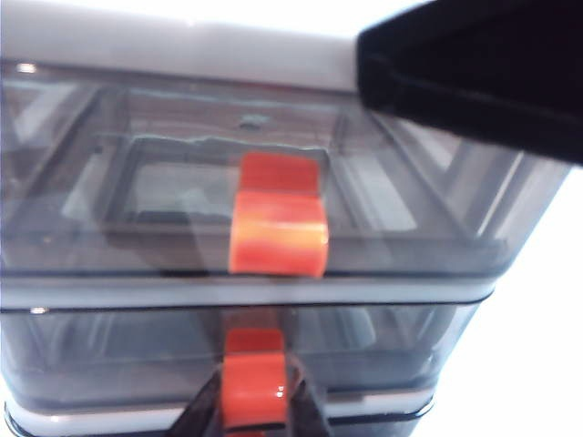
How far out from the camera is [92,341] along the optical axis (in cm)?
9.1

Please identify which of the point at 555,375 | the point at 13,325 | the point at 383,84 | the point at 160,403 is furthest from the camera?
the point at 555,375

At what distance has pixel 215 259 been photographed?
0.085 meters

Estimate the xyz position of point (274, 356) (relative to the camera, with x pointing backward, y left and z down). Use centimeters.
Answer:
(-9.6, 0.6, 3.2)

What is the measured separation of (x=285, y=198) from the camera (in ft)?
0.252

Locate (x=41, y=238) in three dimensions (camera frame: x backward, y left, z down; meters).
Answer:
(-0.076, 0.047, 0.003)

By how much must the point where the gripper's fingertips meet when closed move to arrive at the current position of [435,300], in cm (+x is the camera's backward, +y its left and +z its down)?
(-0.6, -4.3, -1.8)

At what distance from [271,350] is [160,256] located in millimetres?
34

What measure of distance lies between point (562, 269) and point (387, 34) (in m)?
0.306

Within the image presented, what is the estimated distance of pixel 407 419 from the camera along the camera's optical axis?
124mm

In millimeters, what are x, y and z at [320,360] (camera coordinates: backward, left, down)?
(-108, -5, 37)

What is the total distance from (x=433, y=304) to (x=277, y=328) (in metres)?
0.038

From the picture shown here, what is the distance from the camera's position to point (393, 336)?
105 millimetres

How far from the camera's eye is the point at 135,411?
0.104 metres

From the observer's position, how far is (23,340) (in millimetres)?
87

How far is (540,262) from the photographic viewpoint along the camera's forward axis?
11.97 inches

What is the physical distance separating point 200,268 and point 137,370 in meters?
0.033

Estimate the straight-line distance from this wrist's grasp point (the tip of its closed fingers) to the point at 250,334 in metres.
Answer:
0.011

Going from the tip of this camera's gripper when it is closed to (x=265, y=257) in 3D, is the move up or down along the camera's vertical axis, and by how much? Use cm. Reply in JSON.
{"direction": "up", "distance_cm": 3.1}

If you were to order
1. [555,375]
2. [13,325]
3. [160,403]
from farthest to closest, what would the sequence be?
[555,375]
[160,403]
[13,325]

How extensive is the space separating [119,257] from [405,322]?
0.223ft

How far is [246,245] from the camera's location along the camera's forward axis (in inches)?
2.84

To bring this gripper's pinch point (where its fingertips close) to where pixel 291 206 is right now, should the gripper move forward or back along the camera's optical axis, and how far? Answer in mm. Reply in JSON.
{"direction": "back", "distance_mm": 19}

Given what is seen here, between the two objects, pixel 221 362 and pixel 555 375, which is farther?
pixel 555 375

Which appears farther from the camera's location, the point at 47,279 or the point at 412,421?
the point at 412,421

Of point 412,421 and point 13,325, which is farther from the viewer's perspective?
point 412,421
